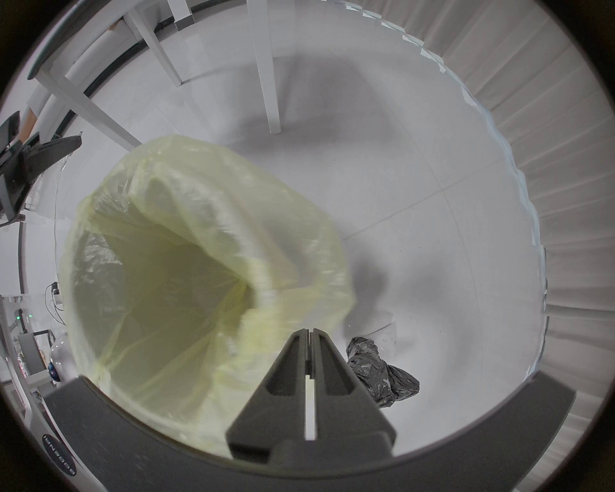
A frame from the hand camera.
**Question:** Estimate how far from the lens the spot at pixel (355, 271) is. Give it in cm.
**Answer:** About 33.0 cm.

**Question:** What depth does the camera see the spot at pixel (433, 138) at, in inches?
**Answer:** It's about 14.4 in away.

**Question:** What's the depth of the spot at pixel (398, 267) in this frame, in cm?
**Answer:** Its depth is about 33.4 cm.

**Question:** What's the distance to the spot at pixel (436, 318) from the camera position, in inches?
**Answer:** It's 13.0 in away.

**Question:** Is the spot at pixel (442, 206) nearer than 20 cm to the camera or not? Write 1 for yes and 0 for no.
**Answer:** 0

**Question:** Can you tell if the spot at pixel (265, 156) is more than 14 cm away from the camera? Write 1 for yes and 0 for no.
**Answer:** 1

